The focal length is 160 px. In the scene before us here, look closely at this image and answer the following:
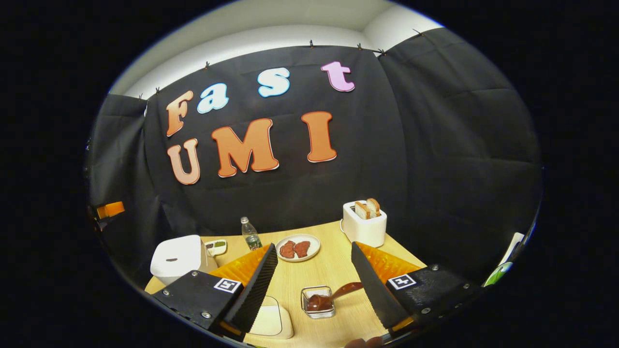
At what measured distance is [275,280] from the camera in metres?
0.421

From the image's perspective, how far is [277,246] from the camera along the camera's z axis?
623mm

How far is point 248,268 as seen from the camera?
90 millimetres

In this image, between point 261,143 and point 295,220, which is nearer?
point 261,143

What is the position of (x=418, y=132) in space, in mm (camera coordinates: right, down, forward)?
(615, -293, 709)

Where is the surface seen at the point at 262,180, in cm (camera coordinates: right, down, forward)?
(-26.4, 2.0, 81.4)

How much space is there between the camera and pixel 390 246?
504 millimetres

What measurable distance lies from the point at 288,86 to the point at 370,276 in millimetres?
946

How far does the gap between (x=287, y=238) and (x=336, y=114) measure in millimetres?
779

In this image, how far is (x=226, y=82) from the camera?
67.9cm

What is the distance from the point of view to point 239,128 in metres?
0.745

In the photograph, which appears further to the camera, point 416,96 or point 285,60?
point 285,60

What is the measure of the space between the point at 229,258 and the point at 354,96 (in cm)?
118.6

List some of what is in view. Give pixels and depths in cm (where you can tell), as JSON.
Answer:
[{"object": "white toaster", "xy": [364, 224], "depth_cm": 48.8}, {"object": "cream rice container", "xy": [268, 321]}, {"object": "water bottle", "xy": [250, 234]}, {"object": "small dish", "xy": [215, 246], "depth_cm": 63.6}, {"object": "cooker", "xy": [176, 256]}, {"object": "dark wooden spoon", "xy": [334, 295]}]

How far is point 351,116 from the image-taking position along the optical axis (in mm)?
811

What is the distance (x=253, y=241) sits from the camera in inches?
21.16

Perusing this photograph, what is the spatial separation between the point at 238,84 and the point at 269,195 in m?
0.779
